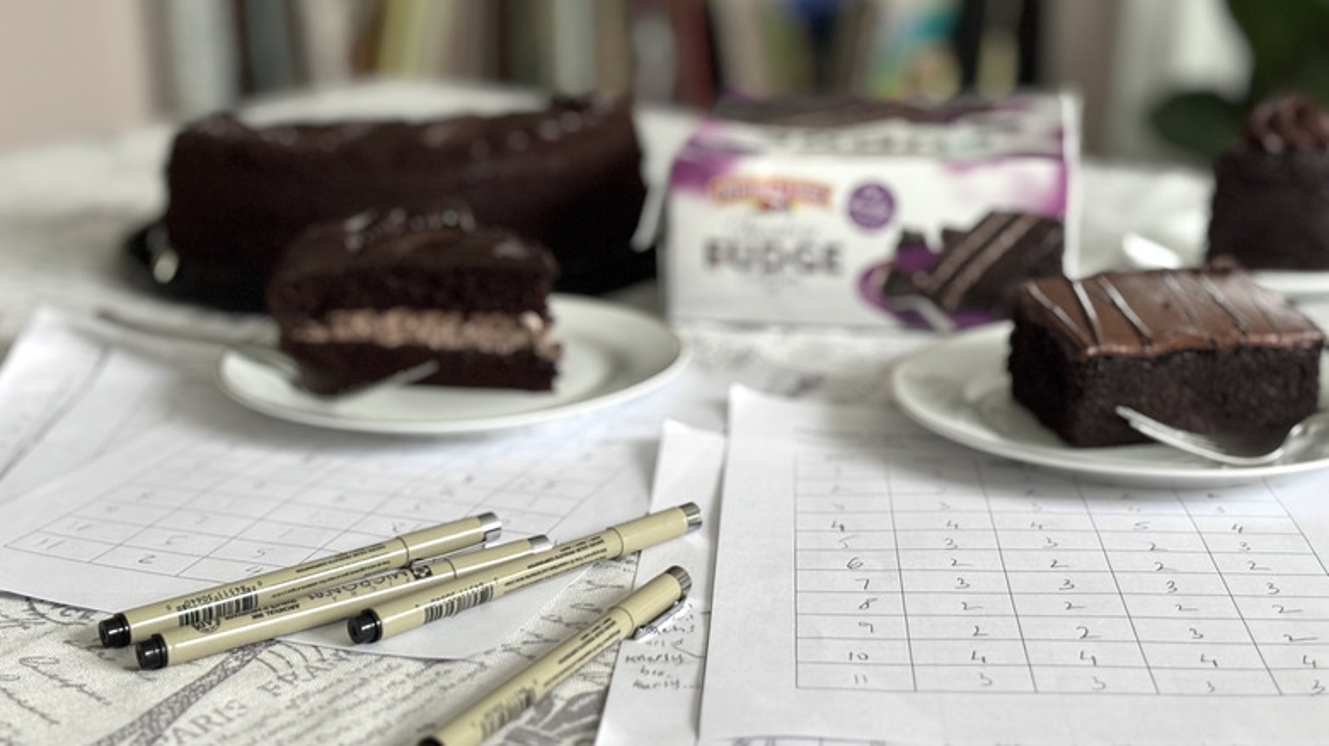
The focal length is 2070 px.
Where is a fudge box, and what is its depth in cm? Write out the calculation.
Location: (868, 210)
Endpoints: (667, 234), (1075, 186)
Apparent span = sqrt((1075 - 667)^2 + (234 - 186)^2) = 411 px
Actual span ≈ 16.3 cm
Depth = focal length * actual span / apparent span = 2070 * 16.3 / 411 = 82.1 cm
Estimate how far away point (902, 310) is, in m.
0.826
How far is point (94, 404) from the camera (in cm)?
74.6
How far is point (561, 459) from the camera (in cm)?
68.9
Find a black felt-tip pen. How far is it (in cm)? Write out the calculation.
Location: (322, 605)
Endpoints: (138, 659), (547, 540)
Apparent span = sqrt((547 - 138)^2 + (659 - 540)^2) = 426 px
Actual span ≈ 11.7 cm
Depth = focal length * actual span / apparent span = 2070 * 11.7 / 426 = 56.9 cm
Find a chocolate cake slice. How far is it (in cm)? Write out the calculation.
Location: (1161, 355)
Endpoints: (1011, 351), (1317, 358)
Apparent span = sqrt((1317 - 1011)^2 + (358 - 351)^2) = 306 px
Actual span ≈ 10.0 cm
Depth = focal length * actual span / apparent span = 2070 * 10.0 / 306 = 67.6 cm
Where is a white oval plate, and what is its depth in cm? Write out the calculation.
Location: (578, 387)
Endpoints: (227, 394), (687, 353)
Apparent span = sqrt((687 - 227)^2 + (394 - 353)^2) = 462 px
Actual span ≈ 16.6 cm
Depth = focal length * actual span / apparent span = 2070 * 16.6 / 462 = 74.4 cm
